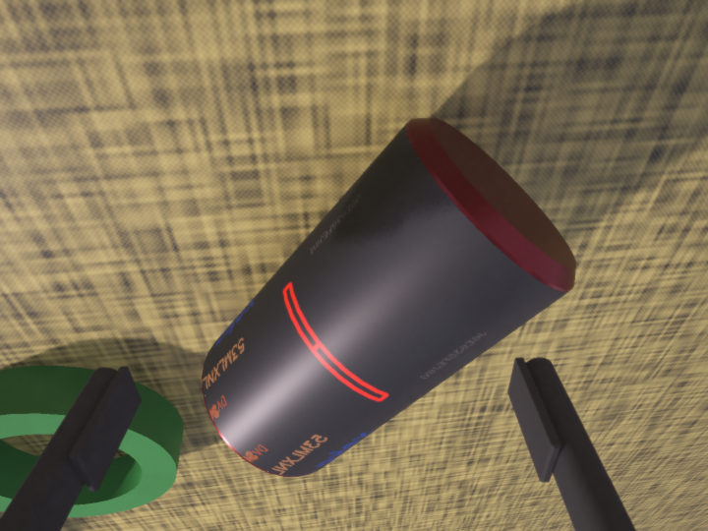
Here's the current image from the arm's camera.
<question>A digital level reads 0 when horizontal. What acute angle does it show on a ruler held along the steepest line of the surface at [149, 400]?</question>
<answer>About 90°</answer>
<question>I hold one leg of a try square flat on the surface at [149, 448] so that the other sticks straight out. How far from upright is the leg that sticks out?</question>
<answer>About 0°</answer>
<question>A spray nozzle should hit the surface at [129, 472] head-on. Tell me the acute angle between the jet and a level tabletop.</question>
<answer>About 0°</answer>
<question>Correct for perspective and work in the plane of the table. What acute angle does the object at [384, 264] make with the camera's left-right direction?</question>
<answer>About 51°</answer>
